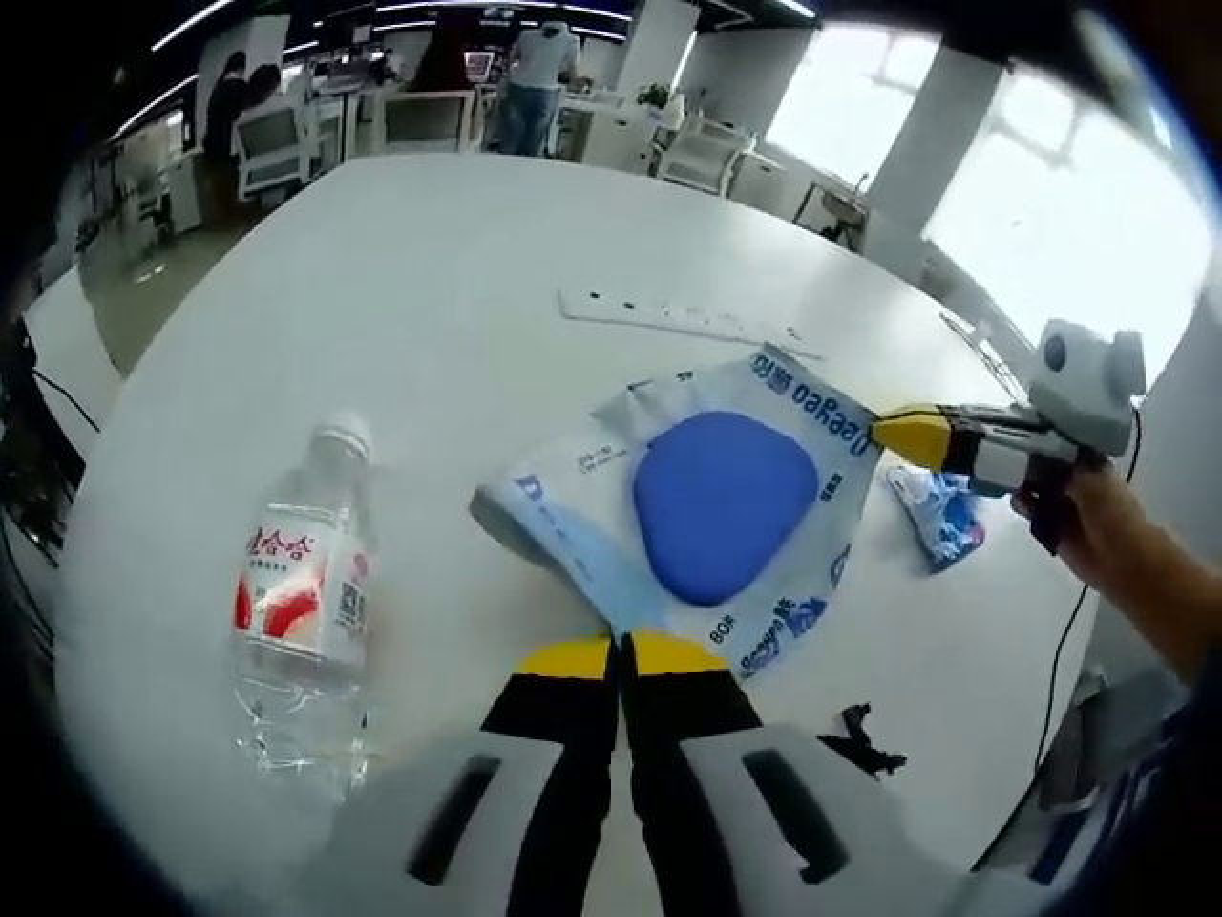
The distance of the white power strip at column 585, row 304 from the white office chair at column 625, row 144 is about 2.817 m.
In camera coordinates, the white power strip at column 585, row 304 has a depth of 0.333 m.
